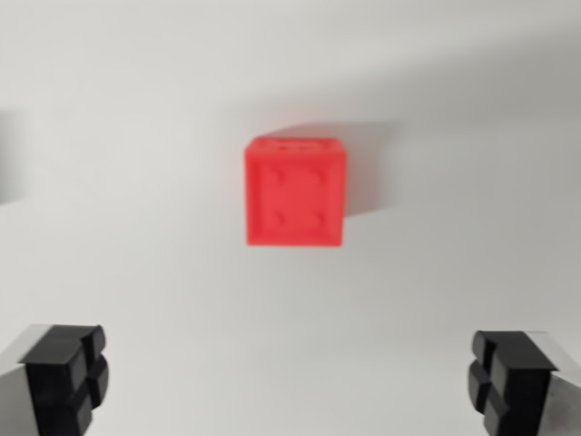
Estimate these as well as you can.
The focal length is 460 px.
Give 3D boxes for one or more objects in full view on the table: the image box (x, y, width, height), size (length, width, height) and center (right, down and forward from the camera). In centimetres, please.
- red plastic block: [245, 137, 102, 108]; [5.4, 5.3, 5.3]; [0.3, -1.8, 27.0] cm

